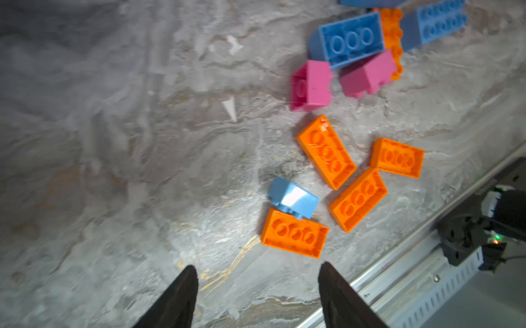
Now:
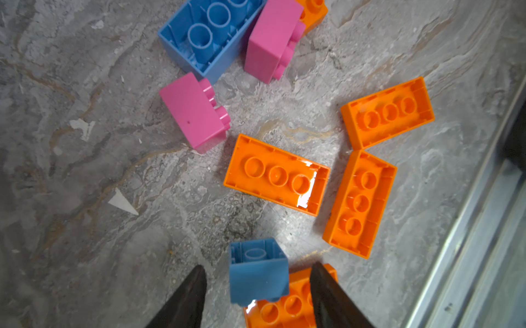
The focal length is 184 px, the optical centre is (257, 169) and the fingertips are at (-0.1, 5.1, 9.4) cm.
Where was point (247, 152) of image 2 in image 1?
[318, 128]
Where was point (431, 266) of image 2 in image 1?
[370, 265]
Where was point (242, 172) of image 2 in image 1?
[309, 138]
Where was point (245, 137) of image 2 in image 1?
[324, 118]
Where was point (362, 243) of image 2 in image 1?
[347, 223]
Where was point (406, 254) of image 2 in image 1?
[362, 249]
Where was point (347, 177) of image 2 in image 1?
[359, 180]
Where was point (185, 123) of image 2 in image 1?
[311, 87]
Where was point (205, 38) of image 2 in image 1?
[338, 47]
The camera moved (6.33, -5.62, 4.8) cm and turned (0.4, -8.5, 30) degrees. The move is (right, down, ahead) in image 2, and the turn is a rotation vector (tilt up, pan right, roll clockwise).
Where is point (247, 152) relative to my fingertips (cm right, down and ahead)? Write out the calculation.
Same point in image 1: (318, 128)
Lens distortion: small
Corrected for the turn = (318, 128) rotated by (-0.4, 8.5, -30) degrees = (318, 94)
Parallax in x = 318 - 247 = 71 px
Pixels from centre = 318 - 257 = 61 px
Depth = (focal length * move right - pixels from centre * move ahead) / parallax = (184 * 6.33 - 61 * 4.8) / 71 = (1164.72 - 292.8) / 71 = 871.92 / 71 = 12.3 cm
Right of the camera = (x - centre x) * depth / focal length = (247 - 257) * 12.3 / 184 = -0.7 cm
Down from the camera = (y - centre y) * depth / focal length = (152 - 169) * 12.3 / 184 = -1.1 cm
From the fingertips = (right, down, depth) - fingertips = (-0.7, -1.1, 12.3) - (-0.1, 5.1, 9.4) = (-0.6, -6.2, 2.9) cm
Would the fingertips close on that exact spot? no
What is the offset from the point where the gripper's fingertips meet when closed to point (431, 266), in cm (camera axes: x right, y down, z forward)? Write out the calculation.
Same point in image 1: (370, 265)
Lens distortion: small
Corrected for the turn = (370, 265) rotated by (-0.4, 8.5, -30) degrees = (451, 193)
Parallax in y = 193 - 266 = -73 px
Pixels from centre = 193 - 169 = 24 px
Depth = (focal length * move down - pixels from centre * move ahead) / parallax = (184 * (-5.62) - 24 * 4.8) / (-73) = (-1034.08 - 115.2) / (-73) = -1149.28 / (-73) = 15.7 cm
Right of the camera ≈ 15.0 cm
Down from the camera ≈ 7.7 cm
From the fingertips = (right, down, depth) - fingertips = (15.0, 7.7, 15.7) - (-0.1, 5.1, 9.4) = (15.1, 2.6, 6.3) cm
Would the fingertips close on that exact spot? no
